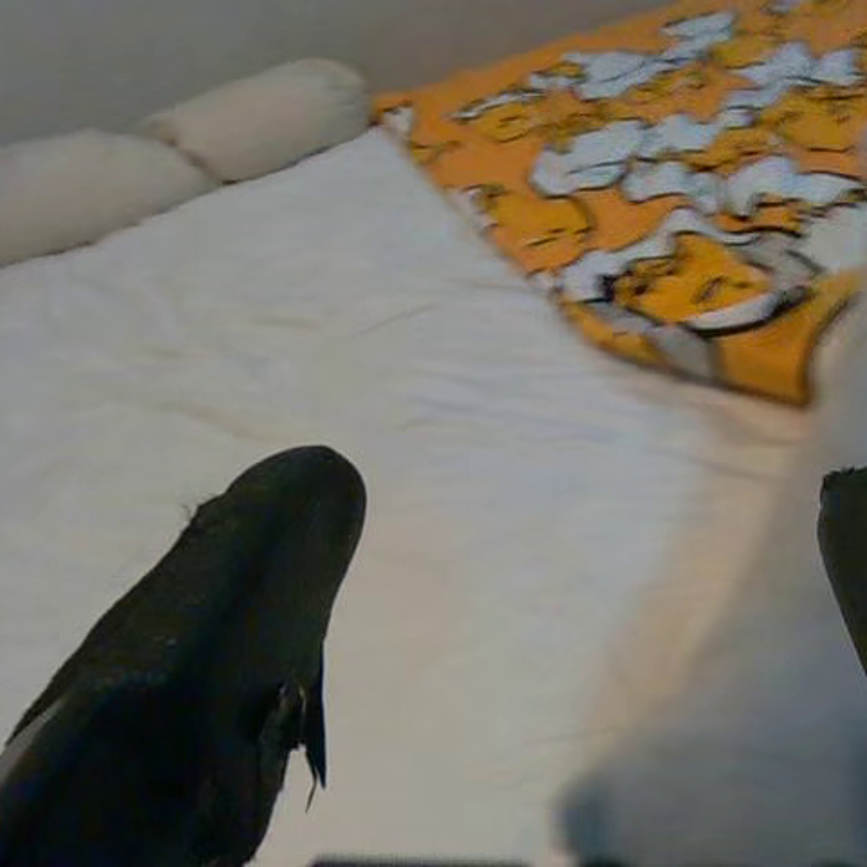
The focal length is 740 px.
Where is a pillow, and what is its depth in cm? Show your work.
Location: (242, 130)
Opposite edges: (187, 153), (361, 83)
Size in pixels = √((361 − 187)² + (153 − 83)²) = 188 px
True size ≈ 25.8 cm
Distance = focal length × true size / size in pixels = 740 × 25.8 / 188 = 101.6 cm
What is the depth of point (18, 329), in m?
0.786
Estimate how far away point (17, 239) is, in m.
0.924
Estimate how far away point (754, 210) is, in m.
0.577
